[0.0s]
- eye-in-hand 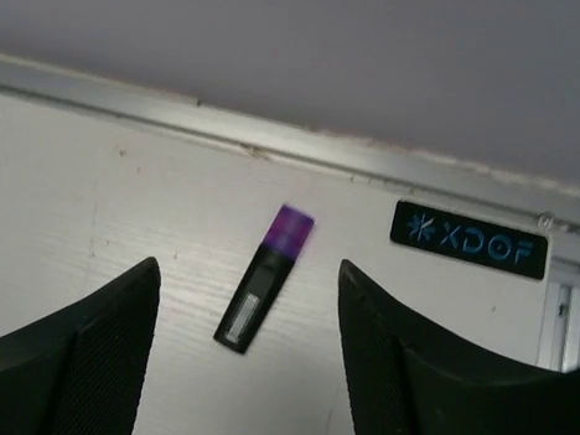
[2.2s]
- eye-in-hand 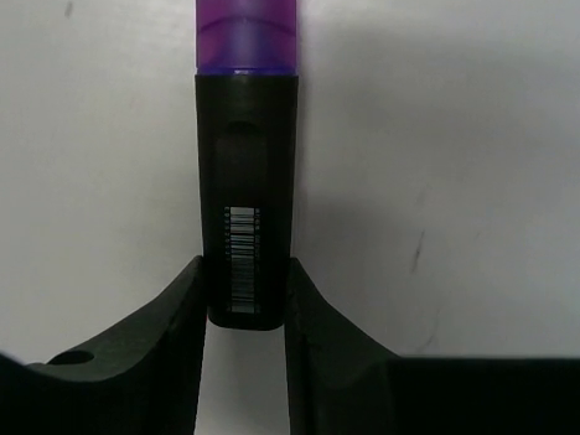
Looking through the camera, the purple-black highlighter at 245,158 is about 0.126 m away.
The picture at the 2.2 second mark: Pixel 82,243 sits 0.156 m from the camera.
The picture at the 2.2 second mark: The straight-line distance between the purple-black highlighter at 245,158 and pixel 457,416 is 0.101 m.
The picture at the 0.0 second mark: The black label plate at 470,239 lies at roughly 0.355 m from the camera.
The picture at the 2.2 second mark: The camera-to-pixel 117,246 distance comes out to 0.156 m.
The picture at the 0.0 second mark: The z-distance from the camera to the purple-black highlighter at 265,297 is 0.335 m.
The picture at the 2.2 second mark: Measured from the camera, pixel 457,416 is 0.032 m away.
